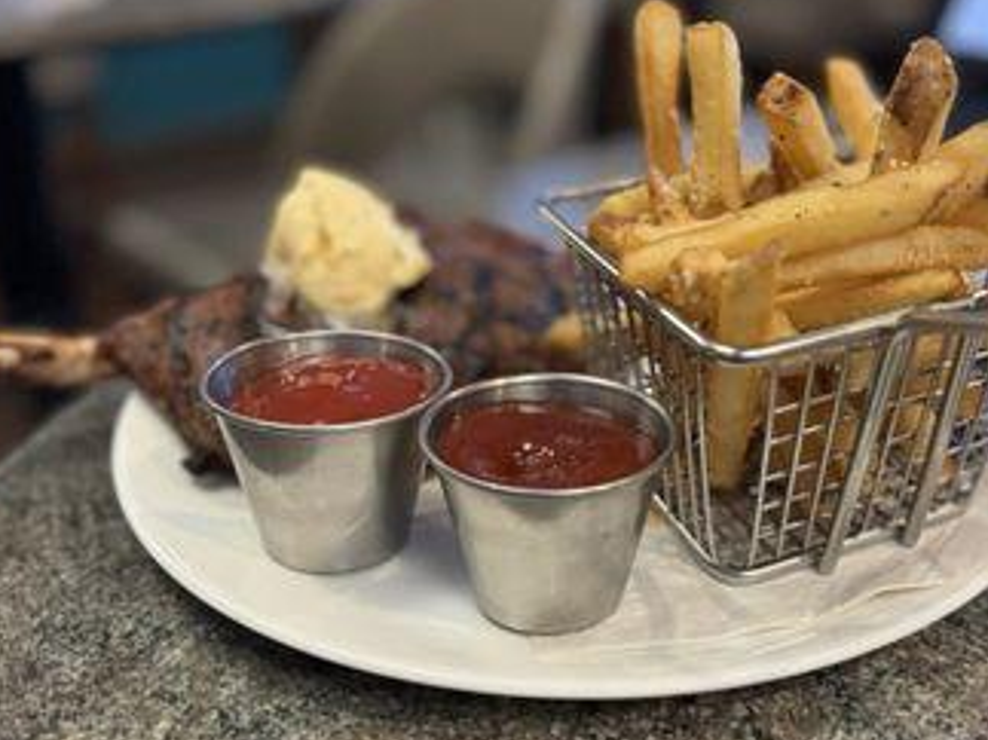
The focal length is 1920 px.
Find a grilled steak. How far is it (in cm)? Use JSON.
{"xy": [209, 322], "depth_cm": 58.3}
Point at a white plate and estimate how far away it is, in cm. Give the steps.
Location: (598, 662)
Endpoints: (157, 561), (983, 588)
Size in pixels = √((983 − 157)² + (588 − 561)²) = 826 px
True size ≈ 21.8 cm
Distance from the camera = focal length × true size / size in pixels = 1920 × 21.8 / 826 = 50.7 cm
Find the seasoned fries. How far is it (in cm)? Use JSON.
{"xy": [821, 233], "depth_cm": 48.7}
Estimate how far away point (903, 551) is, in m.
0.531
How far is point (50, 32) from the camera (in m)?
0.961
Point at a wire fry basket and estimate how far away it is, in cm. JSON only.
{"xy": [879, 399], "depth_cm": 49.7}
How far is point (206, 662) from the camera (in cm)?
50.2
